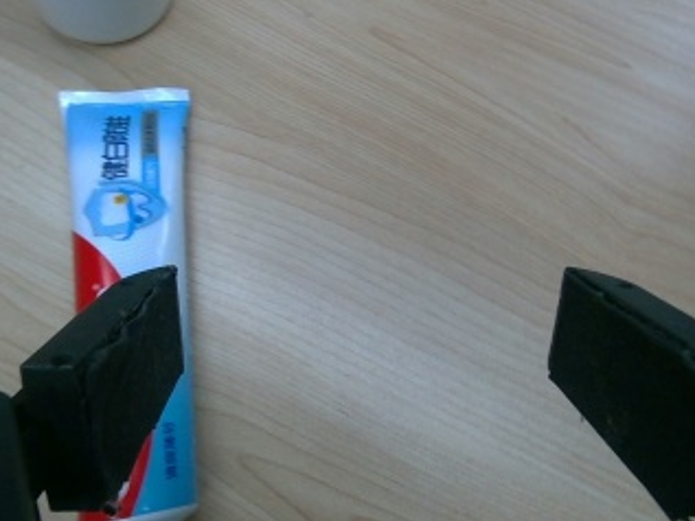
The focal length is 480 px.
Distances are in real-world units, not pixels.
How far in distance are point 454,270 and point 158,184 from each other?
0.445ft

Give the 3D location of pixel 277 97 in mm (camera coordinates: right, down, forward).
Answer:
(-36, -83, 242)

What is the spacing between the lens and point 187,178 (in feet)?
0.720

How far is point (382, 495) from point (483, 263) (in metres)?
0.110

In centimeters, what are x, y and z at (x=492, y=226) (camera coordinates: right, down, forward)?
(6.9, -1.6, 23.3)

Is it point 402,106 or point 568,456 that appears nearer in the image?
point 568,456

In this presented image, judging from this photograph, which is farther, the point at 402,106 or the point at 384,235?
the point at 402,106

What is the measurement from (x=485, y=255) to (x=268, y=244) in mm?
101

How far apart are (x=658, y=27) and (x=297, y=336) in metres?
0.288

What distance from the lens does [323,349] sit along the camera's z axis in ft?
0.661

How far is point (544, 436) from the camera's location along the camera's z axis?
20.2cm

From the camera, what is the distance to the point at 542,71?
27.2cm

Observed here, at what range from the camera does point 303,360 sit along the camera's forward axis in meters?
0.199

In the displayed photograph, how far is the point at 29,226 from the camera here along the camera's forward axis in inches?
7.89

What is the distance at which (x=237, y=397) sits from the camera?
0.623ft

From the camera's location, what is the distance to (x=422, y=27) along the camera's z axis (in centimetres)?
27.1

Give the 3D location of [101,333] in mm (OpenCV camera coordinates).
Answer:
(-37, 11, 69)

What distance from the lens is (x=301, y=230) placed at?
21.8 centimetres

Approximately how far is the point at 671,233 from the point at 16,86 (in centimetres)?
33.3

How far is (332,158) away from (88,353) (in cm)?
18.2
